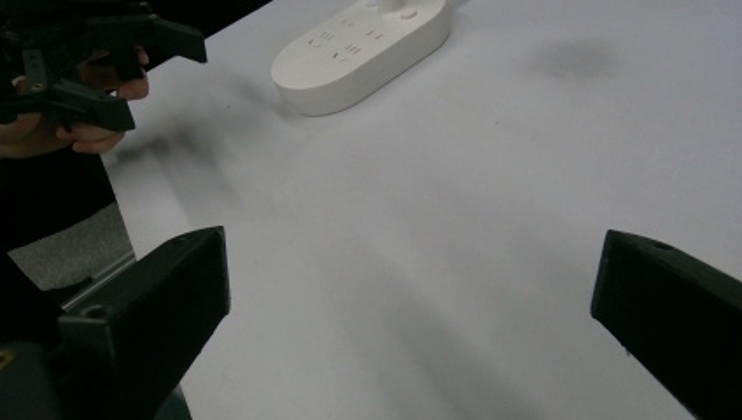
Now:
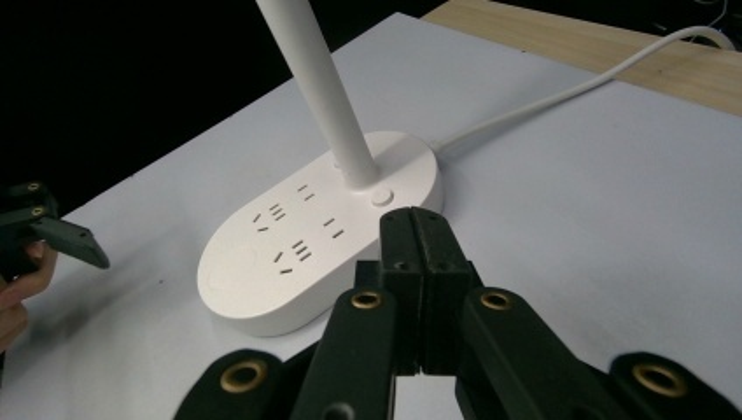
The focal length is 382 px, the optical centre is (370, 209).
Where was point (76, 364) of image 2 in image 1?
[168, 162]
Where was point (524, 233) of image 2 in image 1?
[510, 33]
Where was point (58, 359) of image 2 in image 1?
[150, 163]
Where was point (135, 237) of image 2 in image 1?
[192, 90]
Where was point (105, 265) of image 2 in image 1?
[205, 60]
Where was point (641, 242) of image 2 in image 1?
[589, 23]
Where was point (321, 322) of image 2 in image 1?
[368, 101]
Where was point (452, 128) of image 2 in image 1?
out of view
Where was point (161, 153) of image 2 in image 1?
hidden
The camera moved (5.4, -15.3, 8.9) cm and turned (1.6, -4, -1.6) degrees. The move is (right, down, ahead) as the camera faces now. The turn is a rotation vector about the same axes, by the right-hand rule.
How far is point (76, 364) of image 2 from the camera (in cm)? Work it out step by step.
Same point in image 1: (168, 162)
Lens distortion: small
Without the rotation = (168, 162) rotated by (-1.6, 4, 1.6) degrees = (203, 169)
Disparity in y = 169 - 364 = -195 px
Pixels from centre = 169 - 209 = -40 px
Depth = (focal length * move down - pixels from centre * move ahead) / disparity = (382 * (-15.3) - (-40) * 8.9) / (-195) = (-5844.6 - (-356)) / (-195) = -5488.6 / (-195) = 28.1 cm
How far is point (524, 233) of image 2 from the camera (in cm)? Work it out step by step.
Same point in image 1: (510, 33)
Lens distortion: small
Without the rotation = (510, 33) rotated by (-1.6, 4, 1.6) degrees = (544, 45)
Disparity in y = 45 - 233 = -188 px
Pixels from centre = 45 - 209 = -164 px
Depth = (focal length * move down - pixels from centre * move ahead) / disparity = (382 * (-15.3) - (-164) * 8.9) / (-188) = (-5844.6 - (-1459.6)) / (-188) = -4385 / (-188) = 23.3 cm
